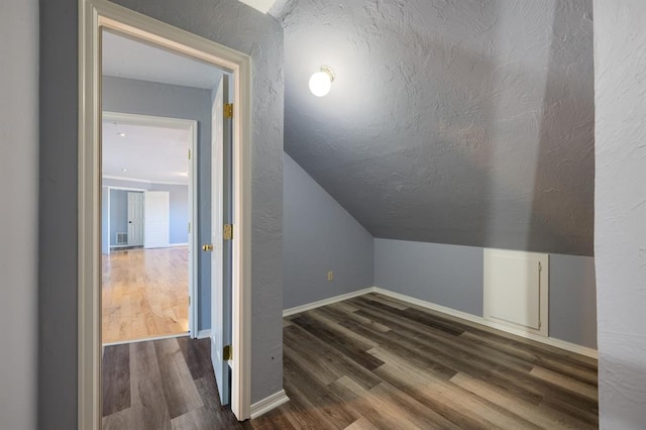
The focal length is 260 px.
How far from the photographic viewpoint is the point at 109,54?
1.88m

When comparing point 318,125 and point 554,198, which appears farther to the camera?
point 318,125

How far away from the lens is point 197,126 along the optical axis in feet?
7.96

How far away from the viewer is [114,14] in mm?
1042

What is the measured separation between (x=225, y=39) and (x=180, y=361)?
2.22 m

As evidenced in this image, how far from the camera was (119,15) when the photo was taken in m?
1.05

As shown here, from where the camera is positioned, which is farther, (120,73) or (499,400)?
(120,73)

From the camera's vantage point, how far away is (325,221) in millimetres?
3287

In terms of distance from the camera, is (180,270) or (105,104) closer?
(105,104)

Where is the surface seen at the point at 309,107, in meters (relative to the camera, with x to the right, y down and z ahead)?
(-0.11, -0.90, 2.15)

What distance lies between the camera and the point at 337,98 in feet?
6.27

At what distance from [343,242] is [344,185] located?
89cm

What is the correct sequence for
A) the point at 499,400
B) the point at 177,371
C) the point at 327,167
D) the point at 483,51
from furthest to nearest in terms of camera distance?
the point at 327,167 → the point at 177,371 → the point at 499,400 → the point at 483,51

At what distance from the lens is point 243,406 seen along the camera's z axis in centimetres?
138

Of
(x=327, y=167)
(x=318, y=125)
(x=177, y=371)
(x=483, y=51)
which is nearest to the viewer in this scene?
(x=483, y=51)

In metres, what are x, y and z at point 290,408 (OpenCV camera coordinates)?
(-0.19, 1.12, 1.49)

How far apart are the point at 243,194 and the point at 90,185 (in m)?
0.61

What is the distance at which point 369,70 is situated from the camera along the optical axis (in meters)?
1.60

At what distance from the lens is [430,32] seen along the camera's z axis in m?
1.27

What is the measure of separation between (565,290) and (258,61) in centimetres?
289

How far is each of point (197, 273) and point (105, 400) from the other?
3.39 feet

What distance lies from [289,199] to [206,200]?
90 centimetres

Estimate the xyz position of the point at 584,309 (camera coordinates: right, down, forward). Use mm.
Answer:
(2076, 748, 2033)
